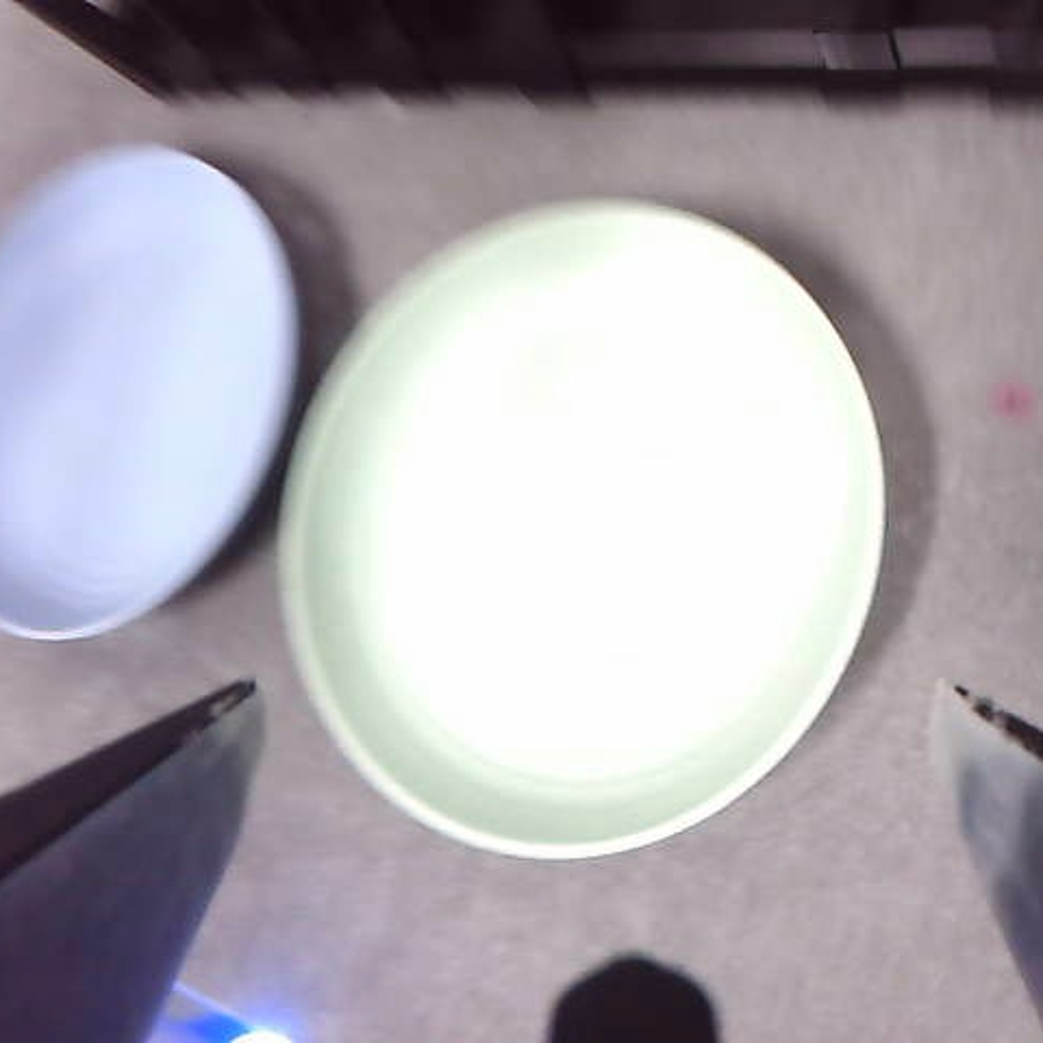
- Ignore everything else; how wide is the green plate? Use millimeters. Reply in plain English.
- My estimate is 206 millimeters.
- i need the depth for the green plate
Use millimeters. Reply in plain English.
- The green plate sits about 323 millimeters away.
